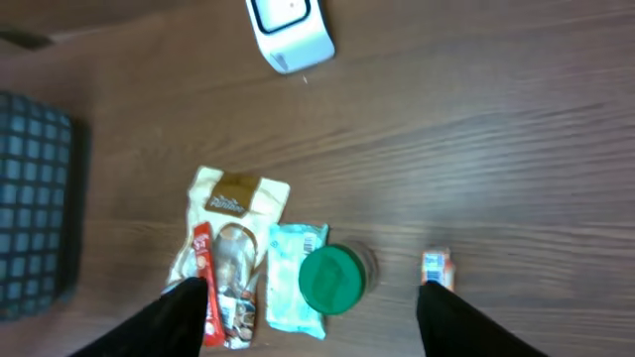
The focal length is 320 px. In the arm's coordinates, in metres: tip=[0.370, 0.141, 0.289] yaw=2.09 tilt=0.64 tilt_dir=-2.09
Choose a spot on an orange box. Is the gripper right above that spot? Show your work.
Orange box: pixel (436, 268)
Where the gripper would land: (406, 236)
Offset right in the image ~ 0.031 m
Offset up in the image ~ -0.026 m
Image right, in the arm's axes = (cos(yaw), sin(yaw)) = (cos(2.09), sin(2.09)) = (-0.496, 0.868)
Image up, in the arm's axes = (-sin(yaw), cos(yaw)) = (-0.868, -0.496)
Move = offset right * image right + offset up * image up = 0.031 * (-0.496, 0.868) + (-0.026) * (-0.868, -0.496) = (0.007, 0.040) m
Target = tip + move = (0.370, 0.141) + (0.007, 0.040) = (0.377, 0.181) m
Length of the move = sqrt(0.007**2 + 0.040**2) = 0.041 m
Lined up (within 0.02 m)? 0.041 >= 0.02, so no
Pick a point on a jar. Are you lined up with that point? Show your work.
Jar: pixel (329, 280)
Where the gripper would land: (406, 236)
Offset right in the image ~ -0.066 m
Offset up in the image ~ -0.039 m
Image right, in the arm's axes = (cos(yaw), sin(yaw)) = (cos(2.09), sin(2.09)) = (-0.496, 0.868)
Image up, in the arm's axes = (-sin(yaw), cos(yaw)) = (-0.868, -0.496)
Move = offset right * image right + offset up * image up = -0.066 * (-0.496, 0.868) + (-0.039) * (-0.868, -0.496) = (0.067, -0.038) m
Target = tip + move = (0.370, 0.141) + (0.067, -0.038) = (0.437, 0.103) m
Length of the move = sqrt(0.067**2 + (-0.038)**2) = 0.077 m
Lined up (within 0.02 m)? 0.077 >= 0.02, so no
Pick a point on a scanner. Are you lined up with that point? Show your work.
Scanner: pixel (288, 24)
Where the gripper would land: (406, 236)
Offset right in the image ~ -0.128 m
Offset up in the image ~ 0.254 m
Image right, in the arm's axes = (cos(yaw), sin(yaw)) = (cos(2.09), sin(2.09)) = (-0.496, 0.868)
Image up, in the arm's axes = (-sin(yaw), cos(yaw)) = (-0.868, -0.496)
Move = offset right * image right + offset up * image up = -0.128 * (-0.496, 0.868) + 0.254 * (-0.868, -0.496) = (-0.157, -0.237) m
Target = tip + move = (0.370, 0.141) + (-0.157, -0.237) = (0.213, -0.096) m
Length of the move = sqrt((-0.157)**2 + (-0.237)**2) = 0.284 m
Lined up (within 0.02 m)? 0.284 >= 0.02, so no
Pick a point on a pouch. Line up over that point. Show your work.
Pouch: pixel (238, 198)
Where the gripper would land: (406, 236)
Offset right in the image ~ -0.219 m
Offset up in the image ~ 0.044 m
Image right, in the arm's axes = (cos(yaw), sin(yaw)) = (cos(2.09), sin(2.09)) = (-0.496, 0.868)
Image up, in the arm's axes = (-sin(yaw), cos(yaw)) = (-0.868, -0.496)
Move = offset right * image right + offset up * image up = -0.219 * (-0.496, 0.868) + 0.044 * (-0.868, -0.496) = (0.070, -0.212) m
Target = tip + move = (0.370, 0.141) + (0.070, -0.212) = (0.440, -0.071) m
Length of the move = sqrt(0.070**2 + (-0.212)**2) = 0.223 m
Lined up before moving (within 0.02 m)? 0.223 >= 0.02, so no
